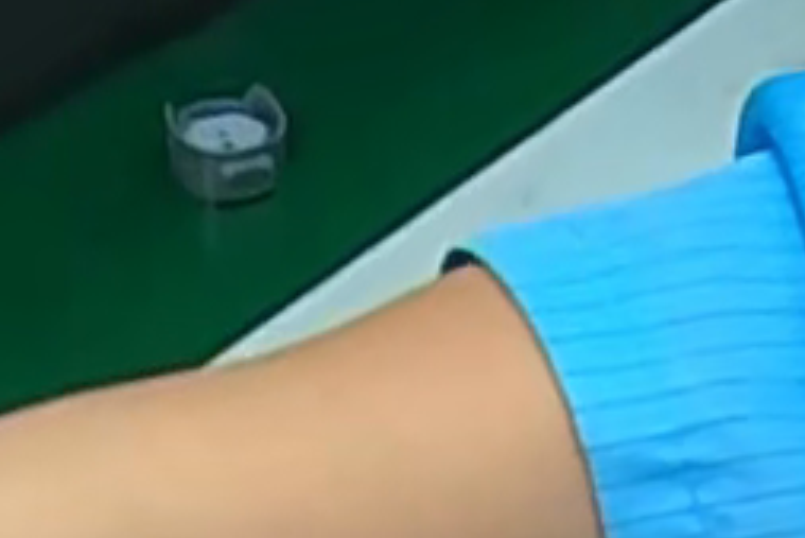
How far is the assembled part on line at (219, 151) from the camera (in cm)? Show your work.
Opposite edges: (166, 144), (285, 144)
Actual span ≈ 2.7 cm
Apparent span = 285 - 166 = 119 px
Focal length ≈ 1930 px
Distance from the camera = focal length * actual span / apparent span = 1930 * 2.7 / 119 = 43.8 cm
